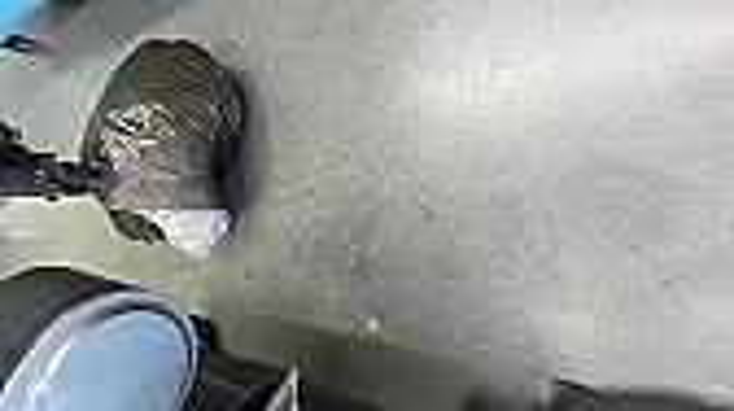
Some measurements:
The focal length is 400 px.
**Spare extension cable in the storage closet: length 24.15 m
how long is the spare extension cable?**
The spare extension cable is 24.15 m long.

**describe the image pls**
A blurry view of a gray speckled floor with a dark, shiny, crinkled bag-like object with a whitish end at upper left, and a rounded pale blue-gray part on dark equipment at lower left.

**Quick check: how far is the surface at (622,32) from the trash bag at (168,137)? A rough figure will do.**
583 mm

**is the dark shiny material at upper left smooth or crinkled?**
crinkled

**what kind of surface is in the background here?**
It's a gray, speckled floor with some small bits of debris on it.

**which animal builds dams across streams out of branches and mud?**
the beaver

